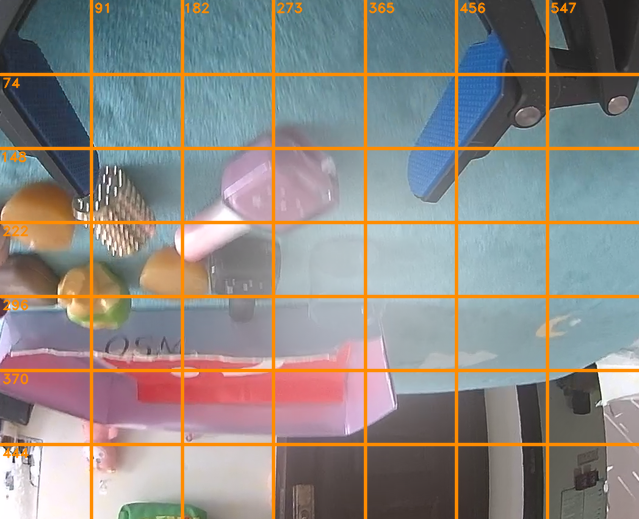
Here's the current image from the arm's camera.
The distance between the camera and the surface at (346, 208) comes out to 17 centimetres.
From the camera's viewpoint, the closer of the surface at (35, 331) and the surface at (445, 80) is the surface at (445, 80).
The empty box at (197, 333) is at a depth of 23 centimetres.
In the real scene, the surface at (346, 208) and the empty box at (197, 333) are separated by 13 centimetres, point to point.
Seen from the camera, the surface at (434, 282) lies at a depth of 23 centimetres.
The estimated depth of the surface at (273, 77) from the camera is 11 centimetres.
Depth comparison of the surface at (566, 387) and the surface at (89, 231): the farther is the surface at (566, 387).
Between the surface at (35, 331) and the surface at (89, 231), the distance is 14 centimetres.
